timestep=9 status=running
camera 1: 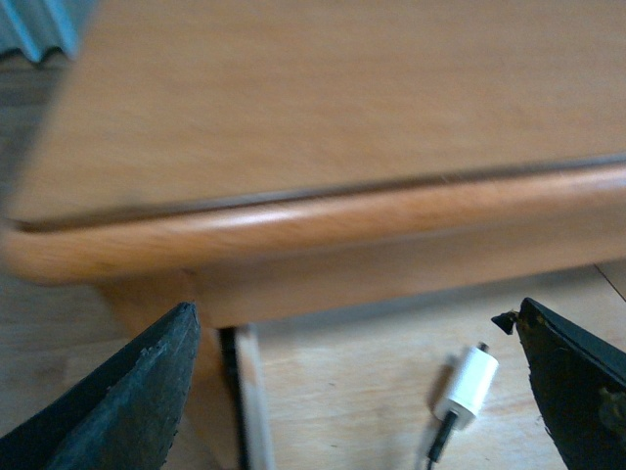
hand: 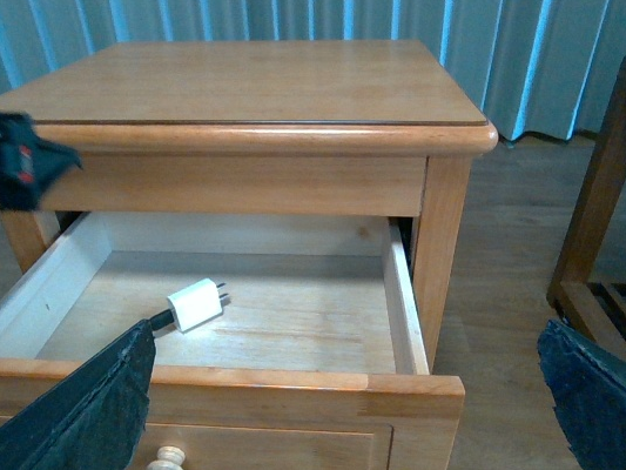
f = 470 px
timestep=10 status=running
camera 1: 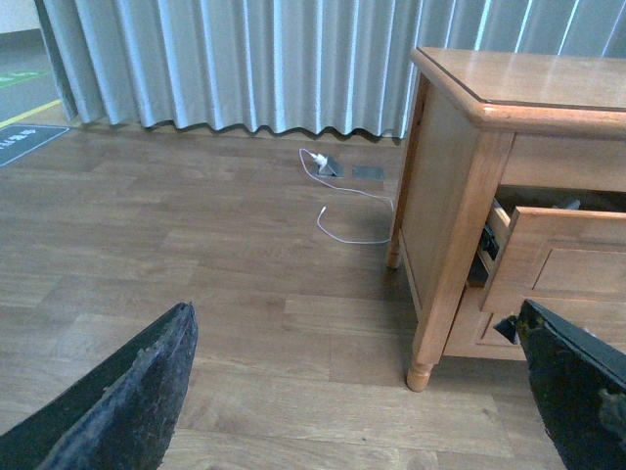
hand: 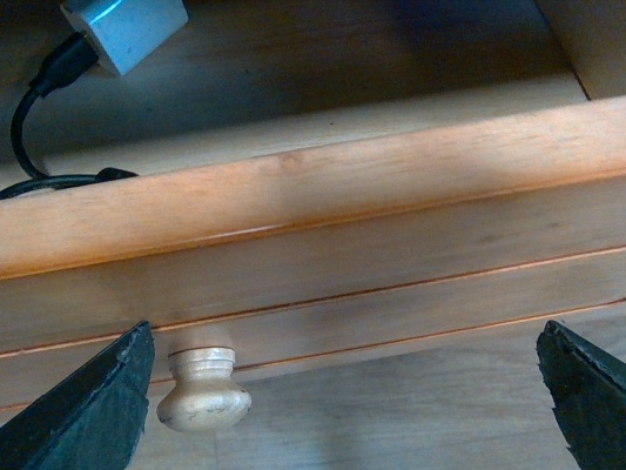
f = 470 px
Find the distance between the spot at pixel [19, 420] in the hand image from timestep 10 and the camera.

6.9 centimeters

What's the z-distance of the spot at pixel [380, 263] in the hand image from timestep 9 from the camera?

52.2 centimeters

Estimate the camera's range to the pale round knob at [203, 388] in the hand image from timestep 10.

11.5 centimeters

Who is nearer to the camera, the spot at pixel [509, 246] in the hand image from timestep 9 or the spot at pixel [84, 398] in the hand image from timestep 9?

The spot at pixel [84, 398] in the hand image from timestep 9

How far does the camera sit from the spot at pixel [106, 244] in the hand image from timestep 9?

53.8 centimeters

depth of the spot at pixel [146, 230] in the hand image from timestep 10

7.2 centimeters

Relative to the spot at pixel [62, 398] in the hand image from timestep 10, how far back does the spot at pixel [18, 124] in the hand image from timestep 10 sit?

14.5 centimeters

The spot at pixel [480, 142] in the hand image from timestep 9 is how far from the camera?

37.3 centimeters

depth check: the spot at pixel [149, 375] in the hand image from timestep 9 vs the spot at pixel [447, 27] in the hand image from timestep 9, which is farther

The spot at pixel [447, 27] in the hand image from timestep 9

